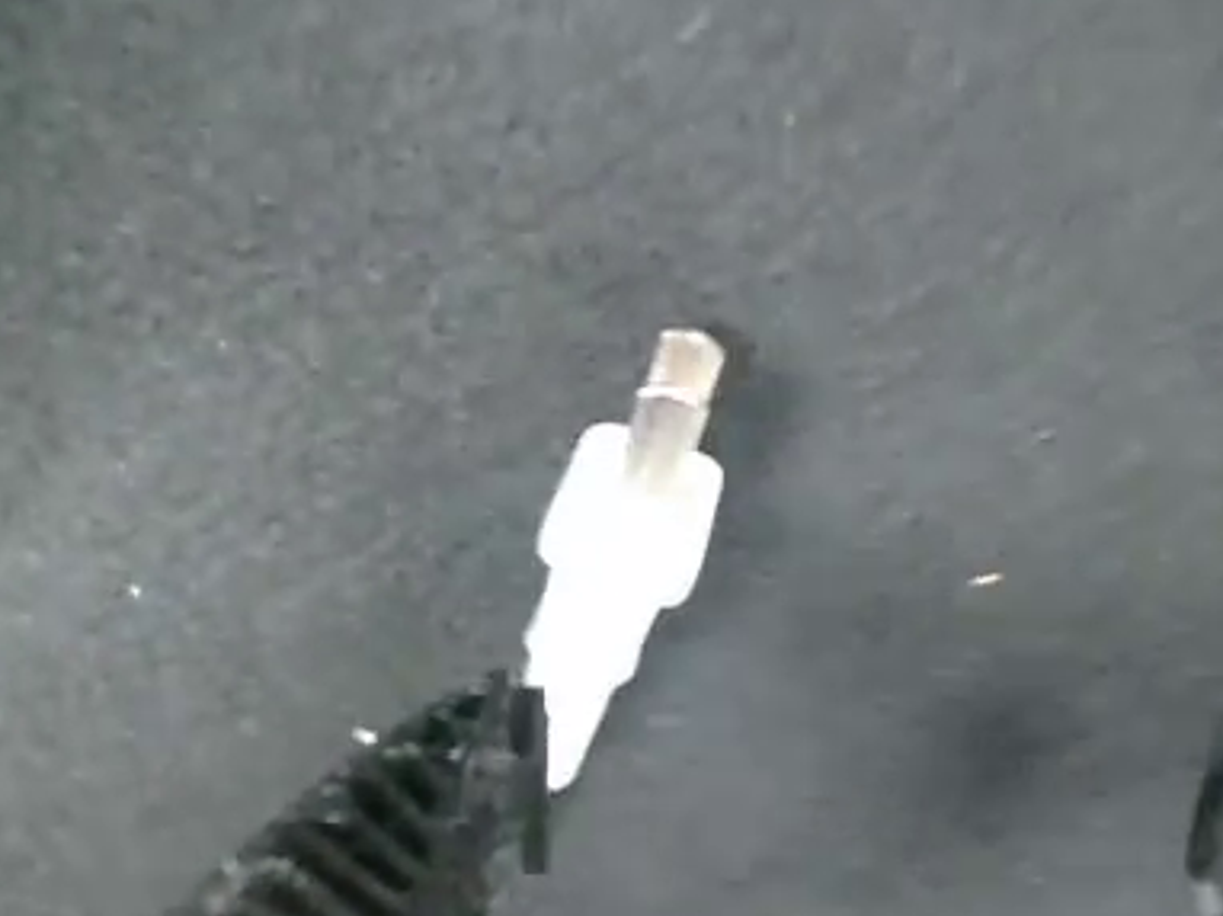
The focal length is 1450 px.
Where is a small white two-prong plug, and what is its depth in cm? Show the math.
Pixel: (625, 542)
Opposite edges: (538, 533), (693, 585)
Span in the image = √((693 - 538)² + (585 - 533)²) = 163 px
Actual span ≈ 1.7 cm
Distance = focal length × actual span / span in the image = 1450 × 1.7 / 163 = 15.1 cm
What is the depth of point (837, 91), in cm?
13.1
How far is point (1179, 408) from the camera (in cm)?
14.6
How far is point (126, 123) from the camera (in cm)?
13.6
